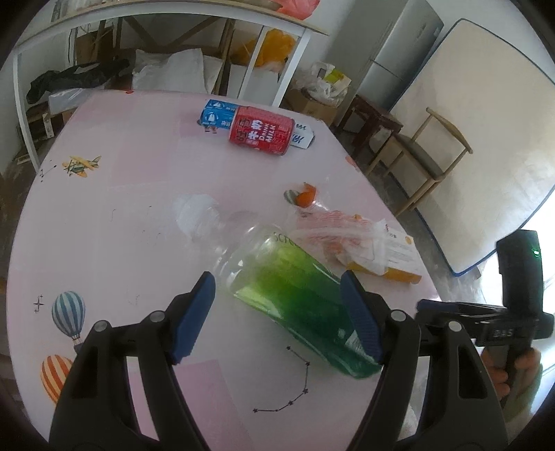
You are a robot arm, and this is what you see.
Of the spot at pixel <347, 230> and the spot at pixel <246, 180>, nearest the camera position is the spot at pixel <347, 230>.
Seen from the camera, the spot at pixel <415, 147> lies further off than the spot at pixel <254, 195> by about 82.2cm.
The spot at pixel <267, 318> is more remote from the camera than the spot at pixel <213, 388> by 5.5cm.
The straight-line distance between the spot at pixel <246, 180> and the spot at pixel <213, 388> is 24.0cm.
